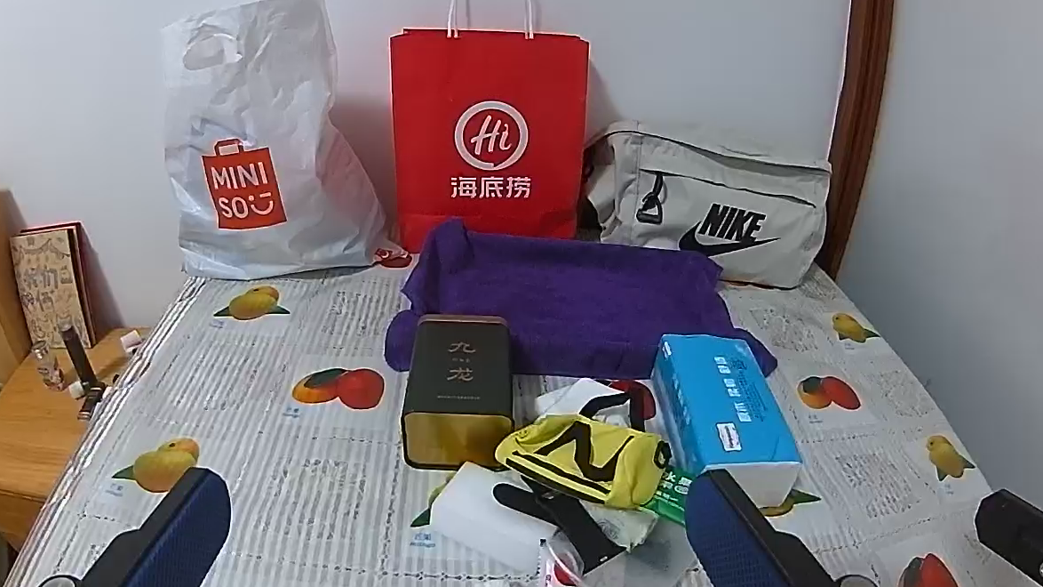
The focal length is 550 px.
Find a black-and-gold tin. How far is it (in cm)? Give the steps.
Pixel: (460, 389)
Opposite edges: (405, 394), (512, 394)
Span in pixels = 512 − 405 = 107 px
Real span ≈ 7.8 cm
Depth = focal length × real span / span in pixels = 550 × 7.8 / 107 = 40.1 cm
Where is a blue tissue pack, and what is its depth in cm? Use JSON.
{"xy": [722, 412], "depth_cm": 38.1}
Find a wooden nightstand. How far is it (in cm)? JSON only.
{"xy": [25, 438], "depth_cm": 60.5}
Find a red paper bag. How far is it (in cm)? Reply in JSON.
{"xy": [491, 136], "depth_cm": 61.5}
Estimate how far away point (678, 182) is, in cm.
62.6
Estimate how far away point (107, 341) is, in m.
0.815
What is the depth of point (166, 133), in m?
0.536
